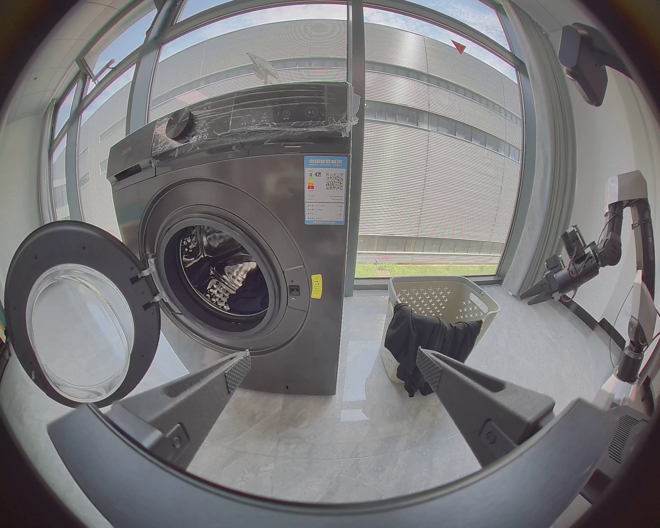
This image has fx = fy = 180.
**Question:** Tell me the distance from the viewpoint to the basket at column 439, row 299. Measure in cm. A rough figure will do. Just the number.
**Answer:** 69

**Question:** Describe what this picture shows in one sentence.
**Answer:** A fisheye view past two dark gripper fingers shows a dark front-loading washing machine with its door open, next to a light-coloured basket with dark fabric hanging over its edge, in front of large windows.

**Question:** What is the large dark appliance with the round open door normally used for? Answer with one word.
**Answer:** Washing

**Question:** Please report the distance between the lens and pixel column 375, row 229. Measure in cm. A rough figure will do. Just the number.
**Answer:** 111

